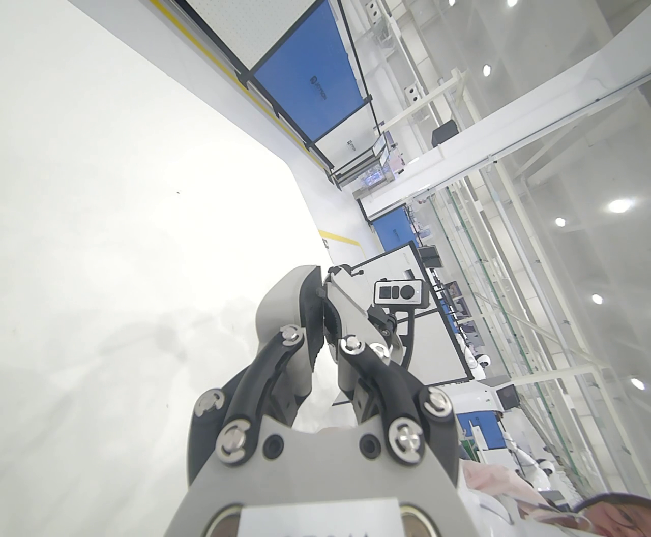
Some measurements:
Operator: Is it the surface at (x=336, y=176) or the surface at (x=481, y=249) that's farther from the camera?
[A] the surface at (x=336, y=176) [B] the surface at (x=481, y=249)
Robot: [B] the surface at (x=481, y=249)
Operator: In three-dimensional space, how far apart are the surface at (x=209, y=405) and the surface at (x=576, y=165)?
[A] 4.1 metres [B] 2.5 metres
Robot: [A] 4.1 metres
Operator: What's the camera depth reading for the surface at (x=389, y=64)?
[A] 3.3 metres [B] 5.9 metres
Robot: [A] 3.3 metres
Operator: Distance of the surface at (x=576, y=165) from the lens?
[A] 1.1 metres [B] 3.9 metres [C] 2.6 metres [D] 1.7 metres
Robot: [C] 2.6 metres
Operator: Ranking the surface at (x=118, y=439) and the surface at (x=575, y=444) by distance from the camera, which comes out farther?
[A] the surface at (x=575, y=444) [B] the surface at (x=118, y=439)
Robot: [A] the surface at (x=575, y=444)
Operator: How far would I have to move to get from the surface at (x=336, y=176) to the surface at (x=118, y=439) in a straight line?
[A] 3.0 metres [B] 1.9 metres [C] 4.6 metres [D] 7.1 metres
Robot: [A] 3.0 metres
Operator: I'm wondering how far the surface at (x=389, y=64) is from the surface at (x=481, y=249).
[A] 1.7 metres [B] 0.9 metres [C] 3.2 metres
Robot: [C] 3.2 metres
